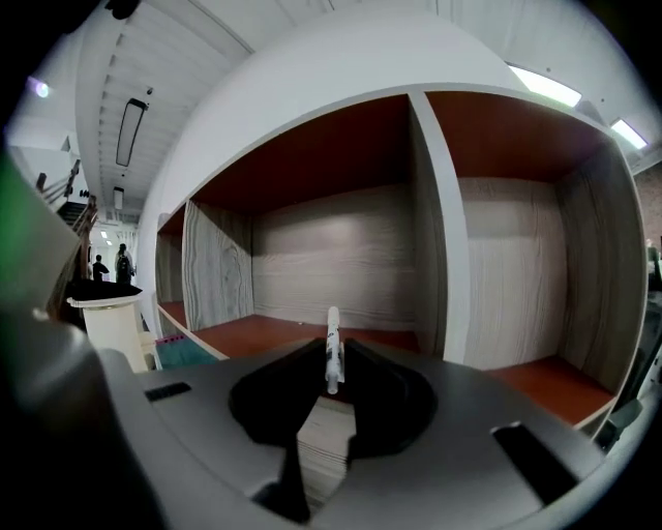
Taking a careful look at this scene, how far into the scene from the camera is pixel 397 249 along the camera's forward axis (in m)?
0.195

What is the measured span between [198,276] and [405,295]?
305 millimetres

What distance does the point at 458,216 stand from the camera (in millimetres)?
60

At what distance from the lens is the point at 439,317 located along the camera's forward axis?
76 millimetres

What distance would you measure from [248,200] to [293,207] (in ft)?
0.247

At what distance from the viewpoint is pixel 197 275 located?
0.639 ft

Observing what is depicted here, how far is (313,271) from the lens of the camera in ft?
0.794

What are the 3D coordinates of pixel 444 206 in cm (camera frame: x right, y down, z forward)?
(5.2, -2.7, 6.3)

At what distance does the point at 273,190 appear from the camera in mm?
205

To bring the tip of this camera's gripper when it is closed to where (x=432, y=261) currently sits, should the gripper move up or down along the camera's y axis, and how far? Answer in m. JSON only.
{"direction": "up", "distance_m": 0.055}

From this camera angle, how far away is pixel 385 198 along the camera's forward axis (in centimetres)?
20.1

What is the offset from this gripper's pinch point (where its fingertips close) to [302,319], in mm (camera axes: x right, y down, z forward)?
(-47, 39, 144)

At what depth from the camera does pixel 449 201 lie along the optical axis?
62 millimetres

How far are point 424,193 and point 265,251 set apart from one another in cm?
27.3

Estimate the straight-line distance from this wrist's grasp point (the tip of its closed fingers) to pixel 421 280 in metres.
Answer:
0.108

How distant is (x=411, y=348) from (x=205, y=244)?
12.63 inches

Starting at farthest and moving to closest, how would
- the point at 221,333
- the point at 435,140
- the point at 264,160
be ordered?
the point at 221,333
the point at 264,160
the point at 435,140

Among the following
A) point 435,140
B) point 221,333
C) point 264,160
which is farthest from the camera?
point 221,333

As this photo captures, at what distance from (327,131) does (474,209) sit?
194mm

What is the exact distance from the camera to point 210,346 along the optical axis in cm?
14.8

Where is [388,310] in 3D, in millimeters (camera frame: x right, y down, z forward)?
(71, 61, 198)

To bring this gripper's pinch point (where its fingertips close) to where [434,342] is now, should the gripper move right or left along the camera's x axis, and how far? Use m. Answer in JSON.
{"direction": "right", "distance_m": 0.069}

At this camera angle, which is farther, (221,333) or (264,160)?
(221,333)

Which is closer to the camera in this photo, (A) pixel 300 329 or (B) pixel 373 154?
(B) pixel 373 154

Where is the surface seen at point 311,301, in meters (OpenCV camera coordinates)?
(-0.037, 0.060, 0.244)

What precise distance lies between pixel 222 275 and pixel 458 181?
1.271 ft

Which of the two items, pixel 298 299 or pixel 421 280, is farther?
pixel 298 299
